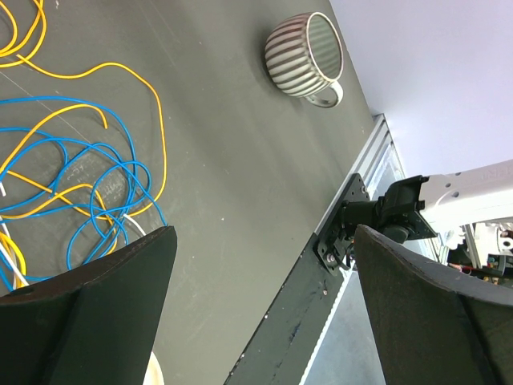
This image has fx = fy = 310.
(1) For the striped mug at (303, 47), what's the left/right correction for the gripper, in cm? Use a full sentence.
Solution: The horizontal offset in the image from the tool tip to the striped mug at (303, 47) is 4.7 centimetres right.
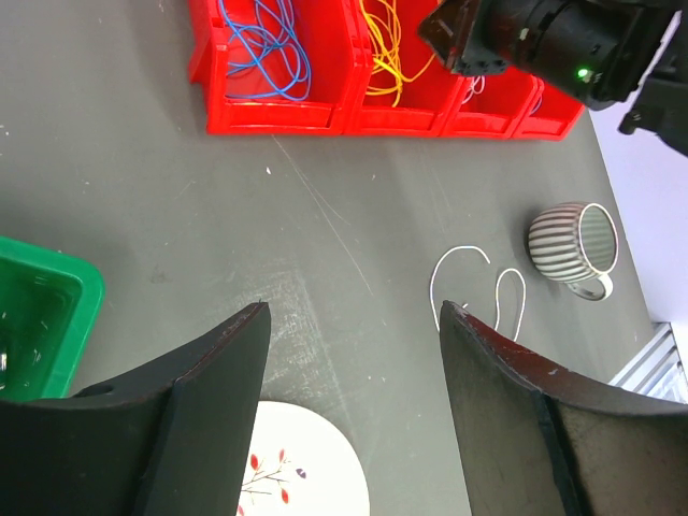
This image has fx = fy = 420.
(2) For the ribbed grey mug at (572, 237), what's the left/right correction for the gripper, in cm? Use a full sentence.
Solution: The horizontal offset in the image from the tool tip to the ribbed grey mug at (572, 237) is 25.5 centimetres right.
